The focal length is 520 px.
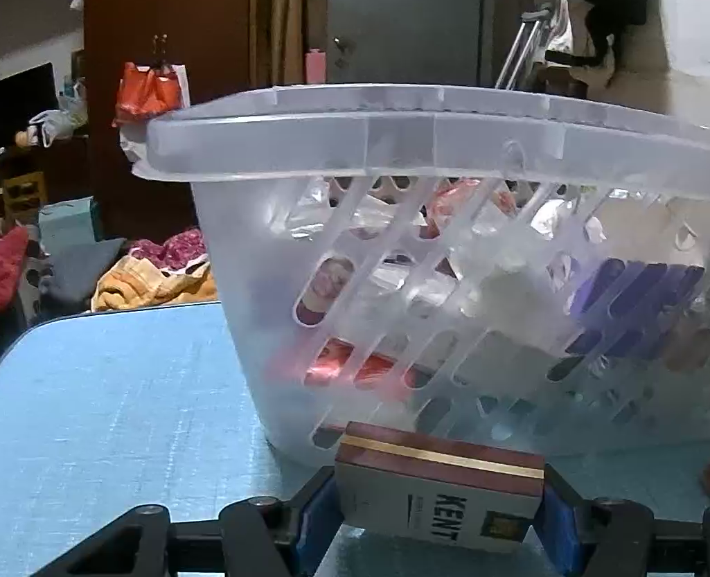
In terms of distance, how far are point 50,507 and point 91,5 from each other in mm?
2510

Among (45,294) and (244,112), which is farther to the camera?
(45,294)

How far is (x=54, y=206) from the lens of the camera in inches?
86.16

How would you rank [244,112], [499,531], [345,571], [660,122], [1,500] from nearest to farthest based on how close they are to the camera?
1. [499,531]
2. [345,571]
3. [1,500]
4. [244,112]
5. [660,122]

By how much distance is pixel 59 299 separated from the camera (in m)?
1.02

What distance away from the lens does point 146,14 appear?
195.6cm

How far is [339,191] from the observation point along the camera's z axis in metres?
0.13

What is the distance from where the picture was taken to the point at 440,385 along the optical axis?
17.1 cm

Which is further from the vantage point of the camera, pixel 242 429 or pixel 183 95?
pixel 183 95

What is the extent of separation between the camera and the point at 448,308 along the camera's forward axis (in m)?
0.15

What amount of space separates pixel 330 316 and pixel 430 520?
0.07 m

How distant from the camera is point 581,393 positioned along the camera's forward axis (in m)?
0.17

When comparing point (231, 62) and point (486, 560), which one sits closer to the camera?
point (486, 560)

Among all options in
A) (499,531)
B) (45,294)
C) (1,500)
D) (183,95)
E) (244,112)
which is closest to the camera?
(499,531)

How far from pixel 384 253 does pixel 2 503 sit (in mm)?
190

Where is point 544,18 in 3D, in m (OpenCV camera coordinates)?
(0.578, -0.915, 1.455)

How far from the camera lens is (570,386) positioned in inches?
6.79

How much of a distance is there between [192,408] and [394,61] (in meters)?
2.54

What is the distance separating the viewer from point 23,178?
2.17 metres

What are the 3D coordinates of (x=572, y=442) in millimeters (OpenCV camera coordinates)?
(87, 61, 188)

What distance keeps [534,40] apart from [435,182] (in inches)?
66.88

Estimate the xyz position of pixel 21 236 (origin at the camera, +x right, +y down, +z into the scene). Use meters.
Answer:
(-0.653, -0.123, 0.850)

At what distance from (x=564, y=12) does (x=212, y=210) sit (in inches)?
52.86
